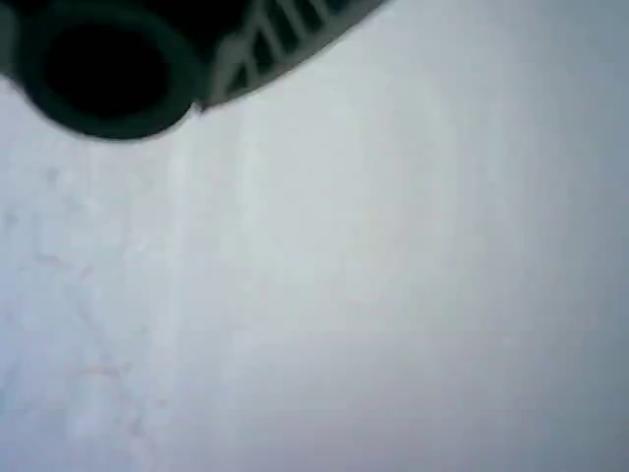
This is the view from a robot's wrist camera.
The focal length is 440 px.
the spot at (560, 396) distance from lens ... 267 mm
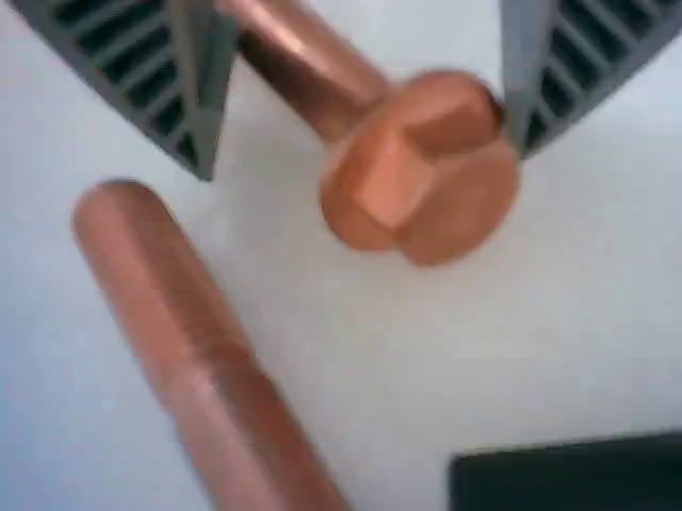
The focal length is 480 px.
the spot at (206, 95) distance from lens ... 162 mm
